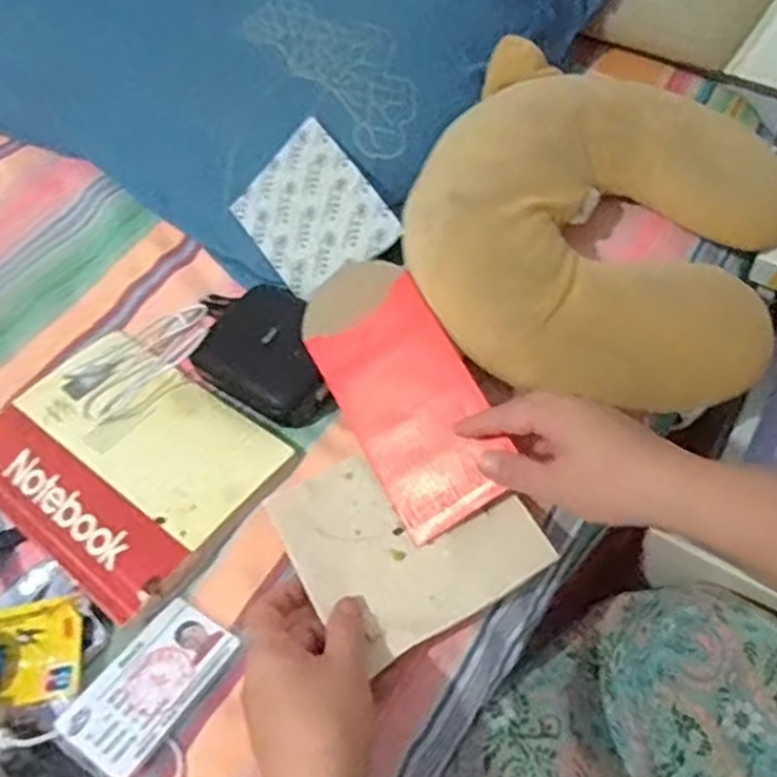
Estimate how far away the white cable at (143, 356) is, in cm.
54.8
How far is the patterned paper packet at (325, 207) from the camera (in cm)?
56.0
